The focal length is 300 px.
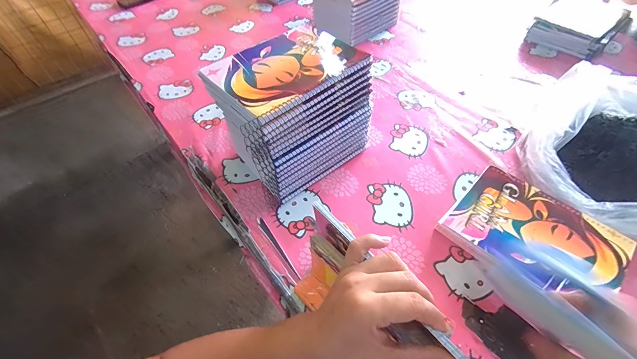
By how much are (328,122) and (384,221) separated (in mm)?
176

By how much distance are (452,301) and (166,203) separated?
165.9 centimetres

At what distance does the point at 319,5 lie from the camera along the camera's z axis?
0.79 meters

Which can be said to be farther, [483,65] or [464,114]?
[483,65]

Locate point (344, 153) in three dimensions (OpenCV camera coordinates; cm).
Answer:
(4.5, -4.6, 51.8)

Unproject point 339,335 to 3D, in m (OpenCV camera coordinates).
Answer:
(0.016, 0.115, 0.219)

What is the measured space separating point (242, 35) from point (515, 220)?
837mm

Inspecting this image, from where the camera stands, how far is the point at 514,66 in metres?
0.73

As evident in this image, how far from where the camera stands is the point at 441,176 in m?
0.52

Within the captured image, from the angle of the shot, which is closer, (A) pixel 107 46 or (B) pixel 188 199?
(A) pixel 107 46

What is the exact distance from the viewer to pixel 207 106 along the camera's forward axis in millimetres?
649

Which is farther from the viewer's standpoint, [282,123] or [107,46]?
[107,46]

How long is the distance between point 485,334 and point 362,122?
341 mm

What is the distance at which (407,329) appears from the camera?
0.903 feet

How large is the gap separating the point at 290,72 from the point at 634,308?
21.07 inches

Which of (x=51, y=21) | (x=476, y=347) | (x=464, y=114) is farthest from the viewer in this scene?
(x=51, y=21)

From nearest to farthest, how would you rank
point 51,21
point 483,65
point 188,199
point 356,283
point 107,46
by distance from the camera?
point 356,283 → point 483,65 → point 107,46 → point 51,21 → point 188,199

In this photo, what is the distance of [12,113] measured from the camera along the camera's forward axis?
49.26 inches

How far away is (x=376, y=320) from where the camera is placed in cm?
21.5

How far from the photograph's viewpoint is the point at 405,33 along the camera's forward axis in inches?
33.68

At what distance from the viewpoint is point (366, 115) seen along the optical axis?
1.613 ft

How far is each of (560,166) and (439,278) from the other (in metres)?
0.25

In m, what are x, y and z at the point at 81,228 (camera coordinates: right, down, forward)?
(-1.264, 0.262, 1.583)
